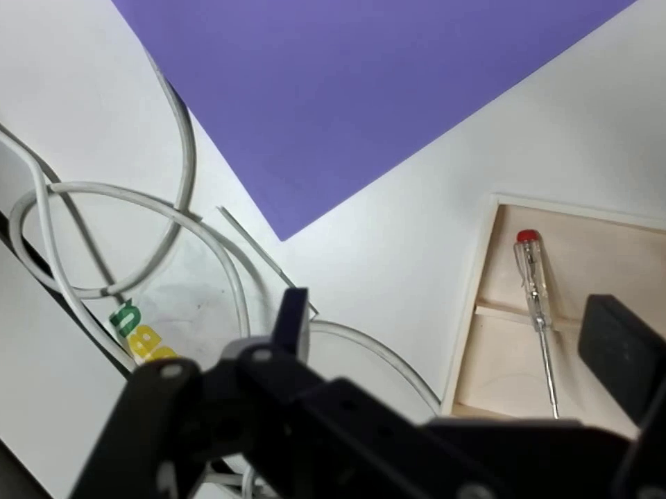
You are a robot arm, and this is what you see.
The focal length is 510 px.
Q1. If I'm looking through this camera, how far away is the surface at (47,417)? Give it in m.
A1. The depth is 0.522 m.

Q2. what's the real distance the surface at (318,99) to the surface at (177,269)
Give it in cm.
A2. approx 19.4 cm

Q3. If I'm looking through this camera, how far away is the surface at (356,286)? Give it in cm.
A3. It's 43.0 cm away.

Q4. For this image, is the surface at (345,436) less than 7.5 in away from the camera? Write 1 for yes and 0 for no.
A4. 1

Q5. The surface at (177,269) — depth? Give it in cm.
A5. The camera is 46.1 cm from the surface at (177,269).

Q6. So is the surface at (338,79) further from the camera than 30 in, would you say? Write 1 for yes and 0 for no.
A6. 0

